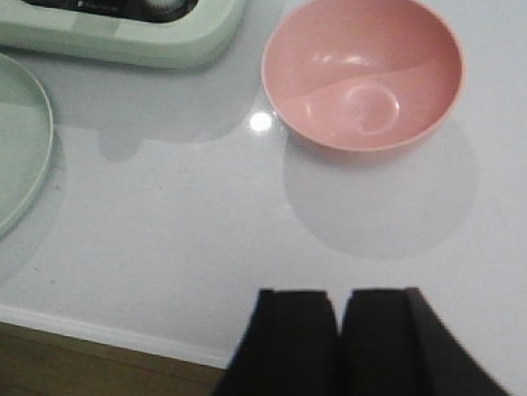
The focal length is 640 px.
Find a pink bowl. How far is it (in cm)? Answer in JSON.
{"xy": [364, 65], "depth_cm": 47.5}
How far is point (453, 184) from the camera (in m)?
0.443
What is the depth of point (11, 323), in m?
0.404
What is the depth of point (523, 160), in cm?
45.0
